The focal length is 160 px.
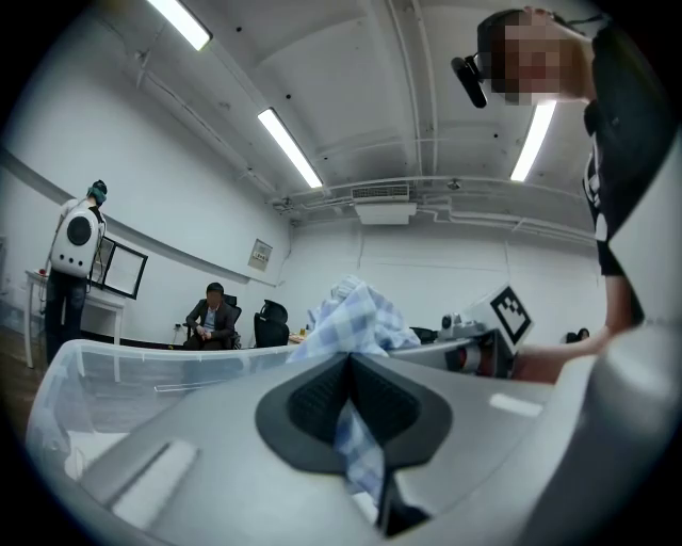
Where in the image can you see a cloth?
(357,431)

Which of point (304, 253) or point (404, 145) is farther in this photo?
point (304, 253)

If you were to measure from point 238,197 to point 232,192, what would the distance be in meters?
0.135

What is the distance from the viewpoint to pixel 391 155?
204.5 cm

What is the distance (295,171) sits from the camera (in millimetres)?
2479

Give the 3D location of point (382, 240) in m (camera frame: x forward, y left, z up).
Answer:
(2.910, -0.686, 0.559)

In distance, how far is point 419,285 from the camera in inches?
96.88

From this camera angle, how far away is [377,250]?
2884 mm

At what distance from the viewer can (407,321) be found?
2.367m

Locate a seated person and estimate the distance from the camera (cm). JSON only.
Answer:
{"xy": [213, 318], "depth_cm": 146.0}

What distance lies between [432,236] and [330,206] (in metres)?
1.976

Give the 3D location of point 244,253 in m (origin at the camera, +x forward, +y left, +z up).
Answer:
(2.664, 1.848, 0.318)

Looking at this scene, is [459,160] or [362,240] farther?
[362,240]

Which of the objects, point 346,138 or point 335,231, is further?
point 335,231

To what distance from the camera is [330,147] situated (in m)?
2.085

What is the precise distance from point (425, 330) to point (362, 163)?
2.539 m

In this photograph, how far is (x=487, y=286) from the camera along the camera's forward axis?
2.055 meters

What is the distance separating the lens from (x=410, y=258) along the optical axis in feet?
8.626

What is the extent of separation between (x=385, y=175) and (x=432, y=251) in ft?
4.962
